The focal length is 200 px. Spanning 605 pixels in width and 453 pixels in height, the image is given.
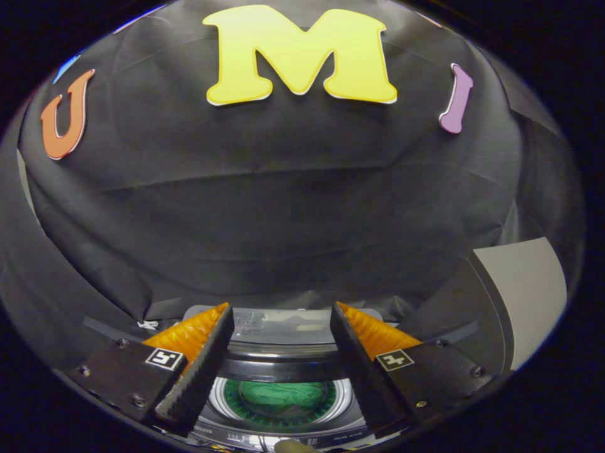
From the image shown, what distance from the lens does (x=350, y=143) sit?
37.7 cm

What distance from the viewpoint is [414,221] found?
0.59m

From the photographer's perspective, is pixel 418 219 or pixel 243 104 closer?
pixel 243 104

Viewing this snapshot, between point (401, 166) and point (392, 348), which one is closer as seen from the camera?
point (392, 348)

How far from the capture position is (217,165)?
36.3cm

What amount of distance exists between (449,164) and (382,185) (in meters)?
0.25

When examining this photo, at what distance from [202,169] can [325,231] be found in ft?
1.18

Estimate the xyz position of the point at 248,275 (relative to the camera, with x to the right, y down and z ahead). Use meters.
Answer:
(-0.179, 0.189, 0.649)

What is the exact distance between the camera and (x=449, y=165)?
0.45 m

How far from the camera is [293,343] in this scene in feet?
0.81

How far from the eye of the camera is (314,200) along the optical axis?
0.47 m

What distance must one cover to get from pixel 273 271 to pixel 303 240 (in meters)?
0.18

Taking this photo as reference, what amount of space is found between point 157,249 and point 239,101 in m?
0.52

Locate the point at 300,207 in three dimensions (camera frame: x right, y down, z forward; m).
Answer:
(-0.005, -0.052, 0.478)

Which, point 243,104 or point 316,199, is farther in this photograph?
point 316,199

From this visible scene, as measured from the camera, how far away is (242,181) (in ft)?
1.32

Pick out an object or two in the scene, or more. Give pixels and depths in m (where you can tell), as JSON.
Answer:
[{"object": "green clothes", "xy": [281, 397]}, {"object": "upright lid", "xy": [281, 324], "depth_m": 0.277}, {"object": "washing machine", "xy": [281, 369]}]

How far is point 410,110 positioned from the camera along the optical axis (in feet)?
1.08
